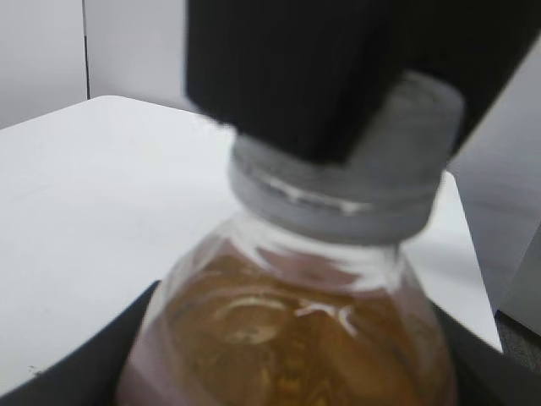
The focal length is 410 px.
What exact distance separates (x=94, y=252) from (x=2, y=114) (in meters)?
0.404

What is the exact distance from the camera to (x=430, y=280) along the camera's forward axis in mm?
368

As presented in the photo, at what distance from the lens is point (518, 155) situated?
55.7 centimetres

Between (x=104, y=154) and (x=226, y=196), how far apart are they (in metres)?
0.167

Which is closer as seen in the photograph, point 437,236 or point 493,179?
point 437,236

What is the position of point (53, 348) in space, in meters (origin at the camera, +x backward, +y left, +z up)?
(-0.259, 0.134, -0.098)

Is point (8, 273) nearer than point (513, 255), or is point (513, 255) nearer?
point (8, 273)

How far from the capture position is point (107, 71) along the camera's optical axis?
0.686m

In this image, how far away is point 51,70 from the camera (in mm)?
652

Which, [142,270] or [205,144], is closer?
[142,270]

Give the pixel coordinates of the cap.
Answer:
(338, 199)

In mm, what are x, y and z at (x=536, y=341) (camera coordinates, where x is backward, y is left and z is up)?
(-1082, -687, -393)

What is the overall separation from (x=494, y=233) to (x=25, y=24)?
2.423 ft

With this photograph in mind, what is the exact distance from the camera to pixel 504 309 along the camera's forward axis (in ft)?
3.573

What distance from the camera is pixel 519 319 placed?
1.079 meters

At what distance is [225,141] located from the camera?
1.912ft

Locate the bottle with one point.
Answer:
(287,331)

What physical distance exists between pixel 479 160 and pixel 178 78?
46.1 cm

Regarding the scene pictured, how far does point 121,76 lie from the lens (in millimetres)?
683
